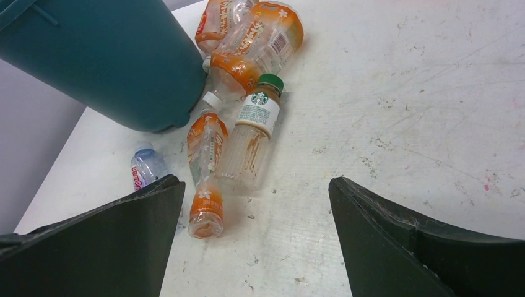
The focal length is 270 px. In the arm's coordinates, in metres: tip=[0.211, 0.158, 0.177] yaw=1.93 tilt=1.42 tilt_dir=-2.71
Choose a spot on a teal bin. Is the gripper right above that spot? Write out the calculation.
Teal bin: pixel (108, 49)
Where the gripper would land: (332, 240)
Gap right in the image: about -0.218 m
Gap up in the image: about 0.228 m
Image right, in the arm's axes = (cos(yaw), sin(yaw)) = (cos(1.93), sin(1.93)) = (-0.352, 0.936)
Image up, in the arm's axes = (-sin(yaw), cos(yaw)) = (-0.936, -0.352)
Move = gap right * image right + gap up * image up = -0.218 * (-0.352, 0.936) + 0.228 * (-0.936, -0.352) = (-0.137, -0.284) m
Goal = tip + move = (0.211, 0.158) + (-0.137, -0.284) = (0.074, -0.126) m
Distance to move = sqrt((-0.137)^2 + (-0.284)^2) = 0.315 m
Lined up (within 0.02 m)? 0.315 >= 0.02, so no
